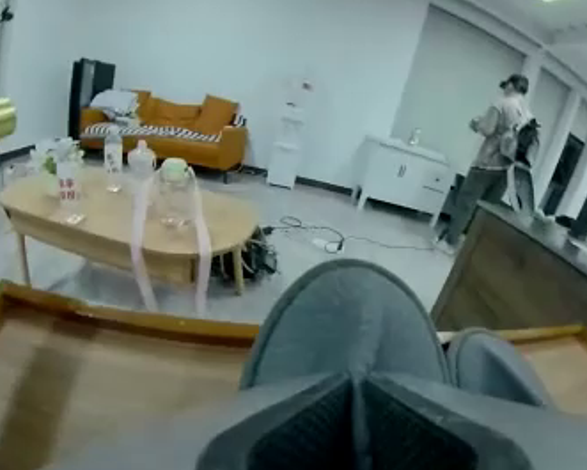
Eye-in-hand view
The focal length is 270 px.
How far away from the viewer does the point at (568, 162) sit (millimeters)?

2757 mm

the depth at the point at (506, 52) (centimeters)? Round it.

231 cm

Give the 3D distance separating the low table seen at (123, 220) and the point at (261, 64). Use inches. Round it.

102 in

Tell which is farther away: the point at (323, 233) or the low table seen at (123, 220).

the point at (323, 233)

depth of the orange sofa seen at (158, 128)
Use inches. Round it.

101 in

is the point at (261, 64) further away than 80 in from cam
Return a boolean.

true

